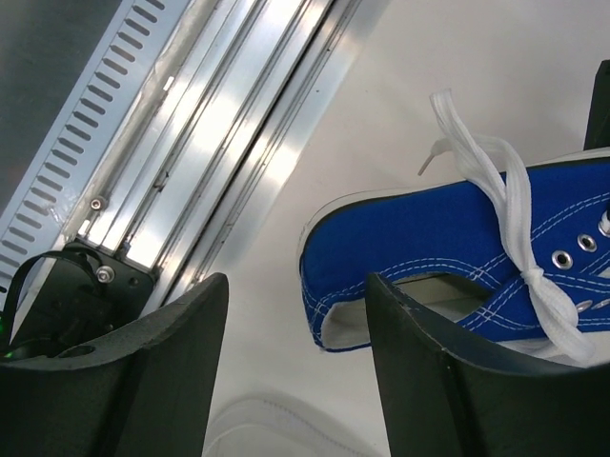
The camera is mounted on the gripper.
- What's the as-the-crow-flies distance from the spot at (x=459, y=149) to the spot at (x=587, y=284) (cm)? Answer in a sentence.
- The Euclidean distance from the spot at (x=459, y=149) to the spot at (x=587, y=284) measures 8.1 centimeters.
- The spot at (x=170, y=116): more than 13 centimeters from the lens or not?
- yes
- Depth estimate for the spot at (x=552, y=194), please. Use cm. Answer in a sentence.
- The camera sees the spot at (x=552, y=194) at a depth of 16.6 centimeters.
